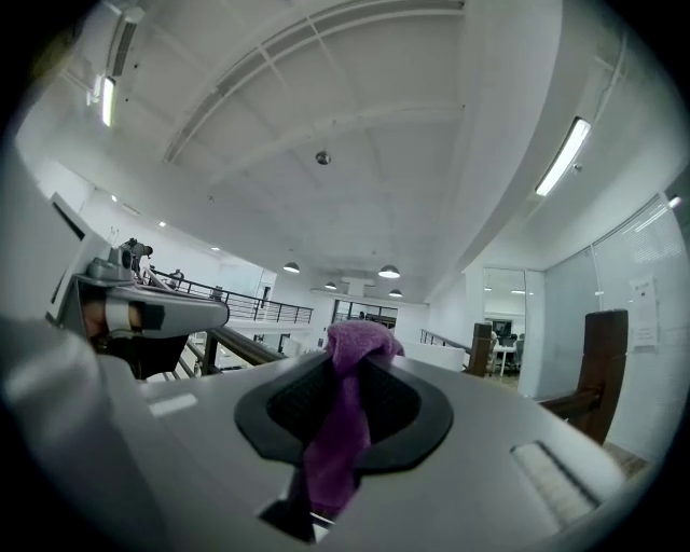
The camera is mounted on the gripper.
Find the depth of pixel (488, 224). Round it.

114 centimeters

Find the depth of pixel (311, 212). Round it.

410 centimeters

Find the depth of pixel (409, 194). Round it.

288 centimeters

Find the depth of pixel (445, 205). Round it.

282 centimeters

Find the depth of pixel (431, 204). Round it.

294 centimeters

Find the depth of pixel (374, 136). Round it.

193 centimeters

